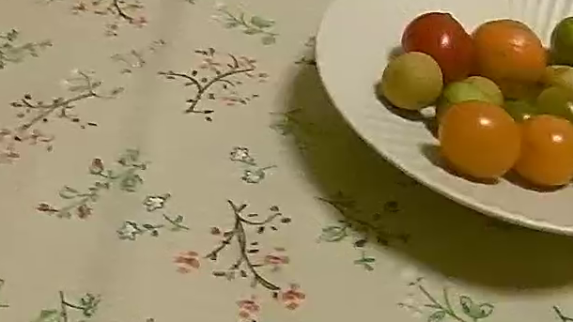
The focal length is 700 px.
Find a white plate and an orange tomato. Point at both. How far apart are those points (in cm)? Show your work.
White plate: at (367, 16), depth ≈ 33.7 cm
Orange tomato: at (477, 138), depth ≈ 26.3 cm
Difference across the image ≈ 8.2 cm
Depth difference = 33.7 - 26.3 = 7.4 cm
Straight-line distance = √(difference across the image² + depth difference²) = √(8.2² + 7.4²) = 11.0 cm
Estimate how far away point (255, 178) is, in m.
0.31
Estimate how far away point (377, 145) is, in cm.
26.6
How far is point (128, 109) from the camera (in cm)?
34.2
